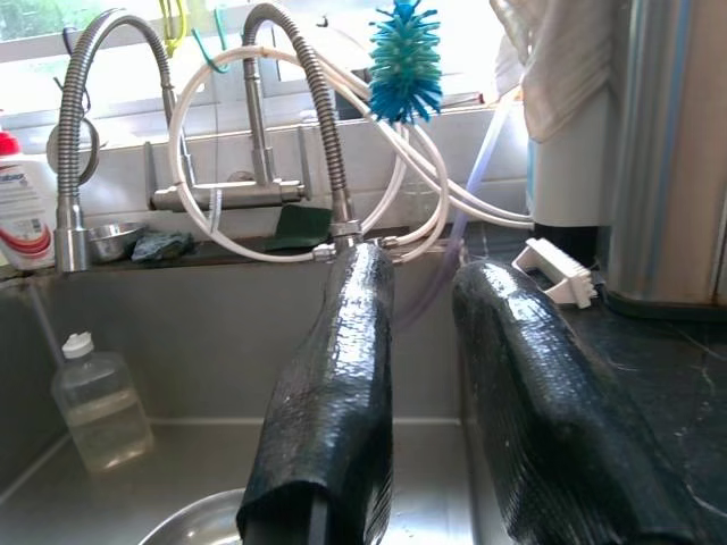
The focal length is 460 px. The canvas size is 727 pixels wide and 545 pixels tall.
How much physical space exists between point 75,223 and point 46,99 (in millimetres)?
360

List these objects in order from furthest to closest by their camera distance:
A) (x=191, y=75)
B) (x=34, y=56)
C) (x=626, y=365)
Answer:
(x=34, y=56) → (x=191, y=75) → (x=626, y=365)

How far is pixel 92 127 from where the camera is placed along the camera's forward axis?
52.7cm

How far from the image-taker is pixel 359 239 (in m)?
0.369

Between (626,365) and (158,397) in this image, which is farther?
(158,397)

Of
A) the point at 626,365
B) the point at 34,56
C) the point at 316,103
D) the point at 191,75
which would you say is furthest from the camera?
the point at 34,56

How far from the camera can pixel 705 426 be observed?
188mm

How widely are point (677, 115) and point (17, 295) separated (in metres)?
0.662

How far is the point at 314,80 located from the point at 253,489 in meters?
0.347

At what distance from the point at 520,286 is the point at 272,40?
44.7 centimetres

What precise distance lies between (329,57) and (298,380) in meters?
0.359

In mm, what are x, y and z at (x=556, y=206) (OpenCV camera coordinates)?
(157, -50, 377)

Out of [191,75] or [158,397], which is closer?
[191,75]

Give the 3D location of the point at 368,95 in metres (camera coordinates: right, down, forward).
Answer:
(0.003, -0.145, 0.388)

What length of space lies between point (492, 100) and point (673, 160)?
252 millimetres

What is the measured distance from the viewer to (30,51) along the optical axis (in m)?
0.541

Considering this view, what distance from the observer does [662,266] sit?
273mm

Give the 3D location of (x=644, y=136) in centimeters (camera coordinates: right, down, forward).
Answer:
(16.1, -7.5, 26.4)

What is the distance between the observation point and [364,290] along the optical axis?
0.075m

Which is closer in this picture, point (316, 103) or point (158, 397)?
point (316, 103)

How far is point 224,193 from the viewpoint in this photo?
1.625ft

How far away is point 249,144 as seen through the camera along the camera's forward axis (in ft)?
1.709

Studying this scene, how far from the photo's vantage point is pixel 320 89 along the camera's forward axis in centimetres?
35.4
